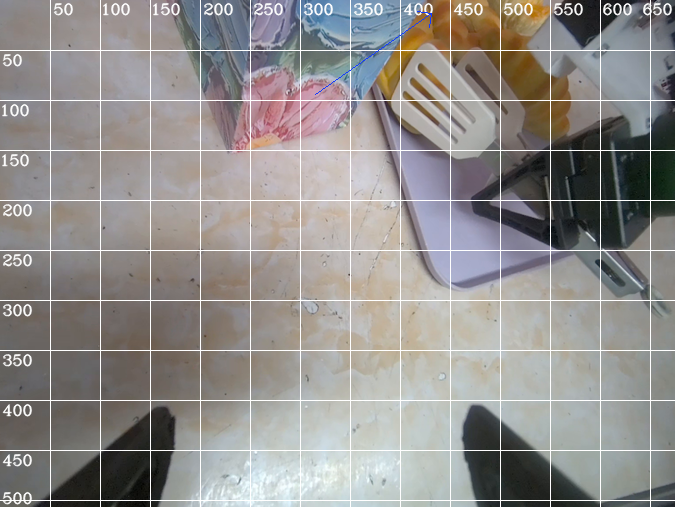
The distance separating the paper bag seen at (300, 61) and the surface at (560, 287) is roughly 34 cm.
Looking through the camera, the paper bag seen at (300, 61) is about 17 cm away.
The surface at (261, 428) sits 19 cm from the camera.
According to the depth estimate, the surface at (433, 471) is 23 cm from the camera.
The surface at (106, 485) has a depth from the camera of 7 cm.
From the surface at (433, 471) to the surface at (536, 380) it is 14 cm.
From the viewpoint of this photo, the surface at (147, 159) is 20 cm away.
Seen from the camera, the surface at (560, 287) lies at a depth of 34 cm.
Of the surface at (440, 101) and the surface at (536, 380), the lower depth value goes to the surface at (440, 101).
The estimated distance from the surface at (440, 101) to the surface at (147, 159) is 22 cm.
